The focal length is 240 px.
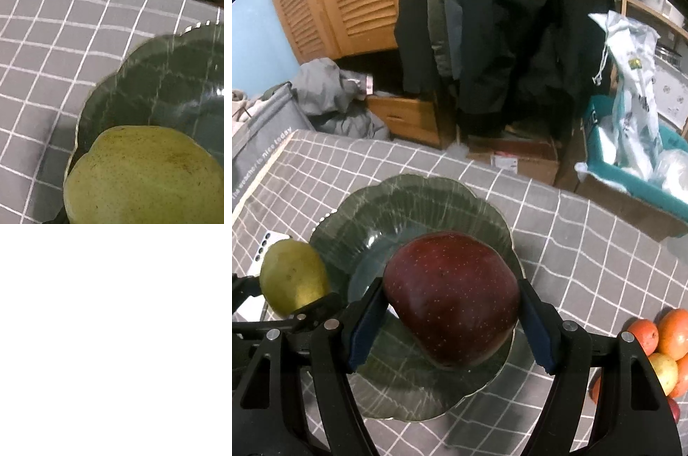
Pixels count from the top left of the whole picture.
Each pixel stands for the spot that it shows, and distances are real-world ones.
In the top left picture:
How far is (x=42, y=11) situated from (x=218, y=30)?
7.61 inches

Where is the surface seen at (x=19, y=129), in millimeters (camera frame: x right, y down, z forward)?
(-87, 14, 207)

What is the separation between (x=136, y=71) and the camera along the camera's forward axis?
0.596 feet

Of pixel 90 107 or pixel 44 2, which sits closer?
pixel 90 107

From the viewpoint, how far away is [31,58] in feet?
0.775

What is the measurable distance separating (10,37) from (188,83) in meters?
0.204

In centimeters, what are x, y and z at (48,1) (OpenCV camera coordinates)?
(-8.1, -13.2, 25.3)

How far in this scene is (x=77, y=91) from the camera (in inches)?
8.54

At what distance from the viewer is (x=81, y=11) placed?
244mm

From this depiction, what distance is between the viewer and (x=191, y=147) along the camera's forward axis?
0.080 metres

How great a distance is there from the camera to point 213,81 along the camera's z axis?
0.199 metres

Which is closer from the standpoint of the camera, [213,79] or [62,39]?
[213,79]

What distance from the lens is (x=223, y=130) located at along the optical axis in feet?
0.600

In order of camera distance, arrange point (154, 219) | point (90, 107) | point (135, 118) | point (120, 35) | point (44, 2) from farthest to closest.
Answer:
point (44, 2), point (120, 35), point (135, 118), point (90, 107), point (154, 219)

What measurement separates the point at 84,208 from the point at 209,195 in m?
0.042

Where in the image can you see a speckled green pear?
(155, 209)

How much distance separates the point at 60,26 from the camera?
0.801ft
